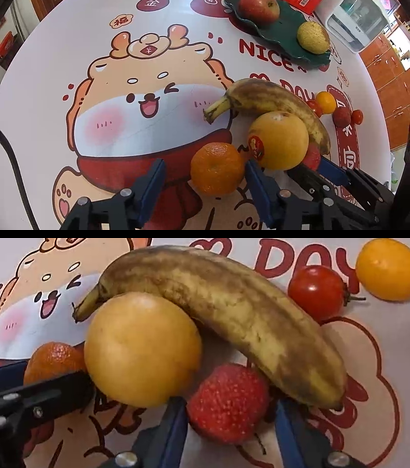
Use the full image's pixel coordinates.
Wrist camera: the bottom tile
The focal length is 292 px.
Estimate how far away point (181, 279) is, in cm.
13.3
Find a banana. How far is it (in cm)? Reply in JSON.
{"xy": [224, 312], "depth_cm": 12.3}
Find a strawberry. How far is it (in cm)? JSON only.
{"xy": [228, 403], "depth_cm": 10.7}
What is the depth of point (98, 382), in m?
0.11
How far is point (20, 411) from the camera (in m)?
0.09
